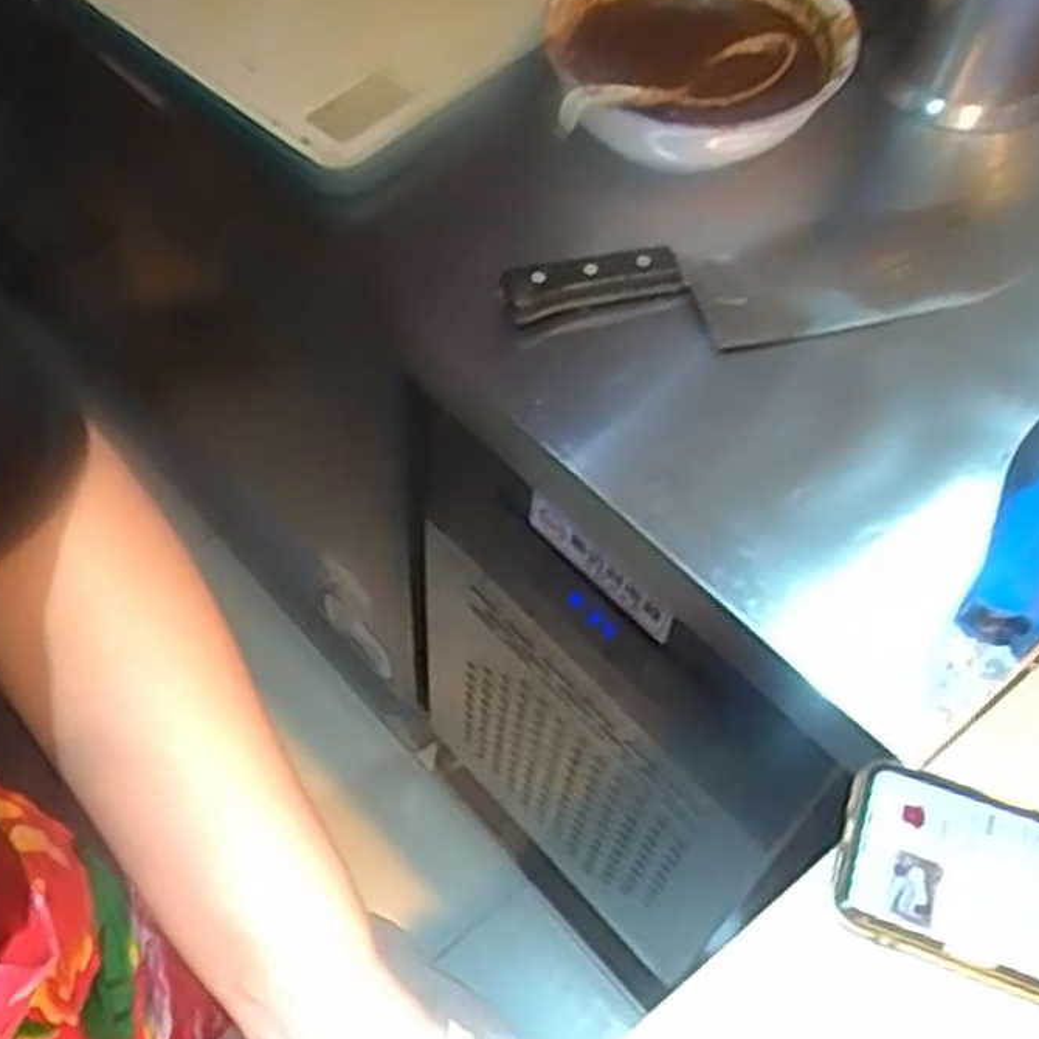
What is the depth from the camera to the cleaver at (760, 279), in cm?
65.5
